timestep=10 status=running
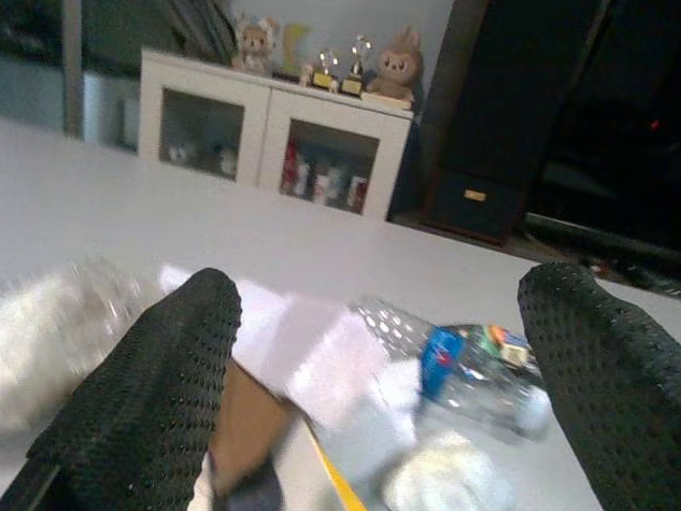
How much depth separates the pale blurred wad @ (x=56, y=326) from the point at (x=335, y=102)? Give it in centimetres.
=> 84.6cm.
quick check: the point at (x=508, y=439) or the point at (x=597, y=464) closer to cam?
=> The point at (x=597, y=464).
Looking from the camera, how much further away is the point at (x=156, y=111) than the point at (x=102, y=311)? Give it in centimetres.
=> 92.1cm.
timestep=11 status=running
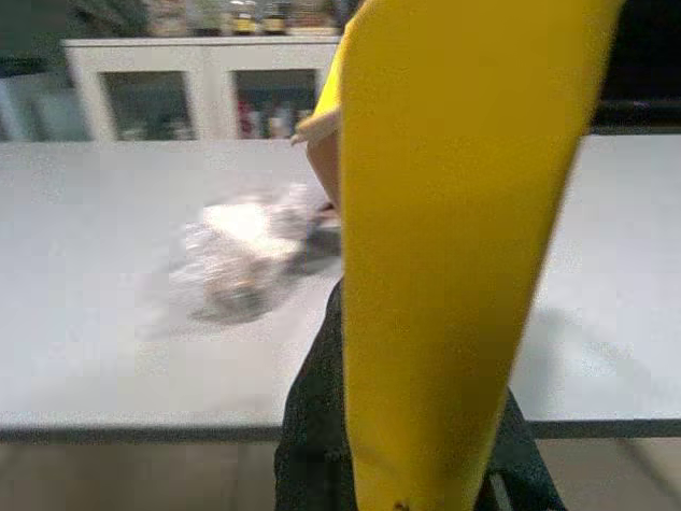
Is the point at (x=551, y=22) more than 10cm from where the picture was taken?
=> No.
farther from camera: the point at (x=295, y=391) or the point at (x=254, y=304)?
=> The point at (x=254, y=304).
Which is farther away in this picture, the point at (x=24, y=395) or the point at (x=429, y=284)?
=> The point at (x=24, y=395).
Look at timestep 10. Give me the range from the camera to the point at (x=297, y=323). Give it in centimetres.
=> 21.8cm.
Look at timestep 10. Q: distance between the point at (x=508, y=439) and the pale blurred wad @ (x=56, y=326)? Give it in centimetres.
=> 28.1cm.
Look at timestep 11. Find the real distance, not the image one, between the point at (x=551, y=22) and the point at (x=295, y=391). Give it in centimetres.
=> 6.2cm.
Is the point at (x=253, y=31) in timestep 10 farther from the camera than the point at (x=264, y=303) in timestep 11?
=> Yes.
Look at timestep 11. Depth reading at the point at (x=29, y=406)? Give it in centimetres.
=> 27.3cm.
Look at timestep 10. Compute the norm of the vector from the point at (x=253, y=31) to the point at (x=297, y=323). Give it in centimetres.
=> 126.3cm.
